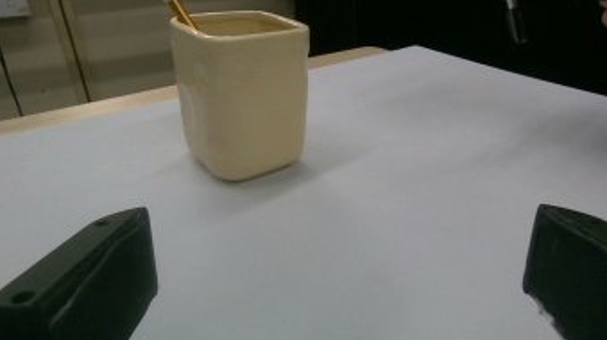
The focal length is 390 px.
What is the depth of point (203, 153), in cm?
29.9
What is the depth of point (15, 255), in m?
0.23
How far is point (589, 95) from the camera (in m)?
0.50
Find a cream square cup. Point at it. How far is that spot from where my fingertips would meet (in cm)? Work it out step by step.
Where the fingertips would meet: at (334, 220), depth ≈ 11.4 cm
Cream square cup: at (240, 74), depth ≈ 25.2 cm
Ahead = object depth - fingertip depth = 25.2 - 11.4 = 13.8 cm
Right of the fingertips ≈ -4.9 cm
Down from the fingertips ≈ -8.6 cm
Straight-line distance = √(ahead² + right² + down²) = √(13.8² + (-4.9)² + (-8.6)²) = 17.0 cm
